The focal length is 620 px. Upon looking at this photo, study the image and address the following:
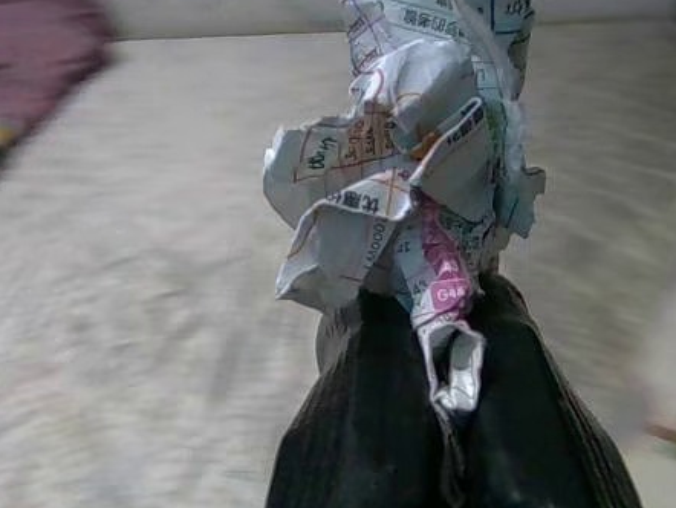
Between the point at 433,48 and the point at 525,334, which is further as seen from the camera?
the point at 433,48

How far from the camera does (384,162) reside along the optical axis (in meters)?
0.084

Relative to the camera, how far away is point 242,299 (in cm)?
68.1

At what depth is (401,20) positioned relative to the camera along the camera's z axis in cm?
9.5

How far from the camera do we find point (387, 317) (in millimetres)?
71

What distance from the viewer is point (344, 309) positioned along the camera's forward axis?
0.077 meters

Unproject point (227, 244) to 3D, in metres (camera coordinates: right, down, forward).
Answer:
(-0.134, -0.012, 0.767)

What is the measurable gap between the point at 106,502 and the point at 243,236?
357 mm

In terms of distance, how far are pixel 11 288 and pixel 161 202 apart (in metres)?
0.211

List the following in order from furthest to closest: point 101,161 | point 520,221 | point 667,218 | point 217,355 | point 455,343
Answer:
1. point 101,161
2. point 667,218
3. point 217,355
4. point 520,221
5. point 455,343

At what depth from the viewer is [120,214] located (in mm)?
841

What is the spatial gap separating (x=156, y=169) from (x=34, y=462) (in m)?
0.485

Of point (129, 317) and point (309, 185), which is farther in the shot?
point (129, 317)

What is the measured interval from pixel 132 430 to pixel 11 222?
434 mm

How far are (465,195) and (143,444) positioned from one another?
525mm

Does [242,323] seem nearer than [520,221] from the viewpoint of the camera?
No

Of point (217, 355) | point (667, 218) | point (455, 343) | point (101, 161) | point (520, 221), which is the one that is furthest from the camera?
point (101, 161)

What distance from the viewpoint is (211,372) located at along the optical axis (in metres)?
0.600

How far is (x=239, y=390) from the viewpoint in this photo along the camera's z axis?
1.900 feet

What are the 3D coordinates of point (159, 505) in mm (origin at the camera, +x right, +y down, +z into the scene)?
(-139, 198, 494)

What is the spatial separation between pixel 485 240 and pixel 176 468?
496 millimetres

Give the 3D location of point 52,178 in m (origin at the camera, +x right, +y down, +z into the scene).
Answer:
(-0.413, -0.110, 0.928)

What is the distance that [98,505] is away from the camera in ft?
1.640
